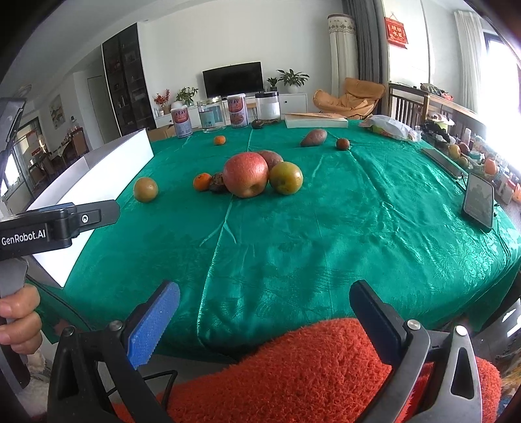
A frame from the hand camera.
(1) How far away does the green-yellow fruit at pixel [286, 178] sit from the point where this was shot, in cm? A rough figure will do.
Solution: approx. 27 cm
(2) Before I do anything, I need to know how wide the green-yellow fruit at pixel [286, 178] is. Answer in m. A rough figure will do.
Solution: approx. 0.05 m
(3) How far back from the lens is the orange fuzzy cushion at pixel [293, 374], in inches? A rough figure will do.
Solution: approx. 3 in
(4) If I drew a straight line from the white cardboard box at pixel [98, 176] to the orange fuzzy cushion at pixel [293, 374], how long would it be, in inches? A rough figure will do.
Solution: approx. 18 in
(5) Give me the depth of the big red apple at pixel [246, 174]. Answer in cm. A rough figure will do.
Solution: approx. 27 cm
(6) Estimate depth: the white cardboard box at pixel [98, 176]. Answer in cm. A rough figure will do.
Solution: approx. 30 cm
